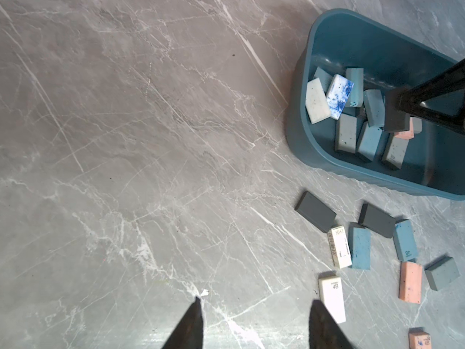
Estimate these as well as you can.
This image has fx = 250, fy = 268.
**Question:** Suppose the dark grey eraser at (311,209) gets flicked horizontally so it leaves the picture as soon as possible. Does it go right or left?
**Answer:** right

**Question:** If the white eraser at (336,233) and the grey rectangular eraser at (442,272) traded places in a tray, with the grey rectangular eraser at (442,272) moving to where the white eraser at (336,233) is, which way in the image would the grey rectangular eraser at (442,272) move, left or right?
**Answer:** left

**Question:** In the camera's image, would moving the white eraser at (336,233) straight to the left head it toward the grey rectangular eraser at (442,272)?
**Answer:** no

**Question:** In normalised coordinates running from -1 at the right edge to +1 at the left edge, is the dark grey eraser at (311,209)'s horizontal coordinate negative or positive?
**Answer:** negative

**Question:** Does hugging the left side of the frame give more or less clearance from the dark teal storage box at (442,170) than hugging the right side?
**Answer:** more

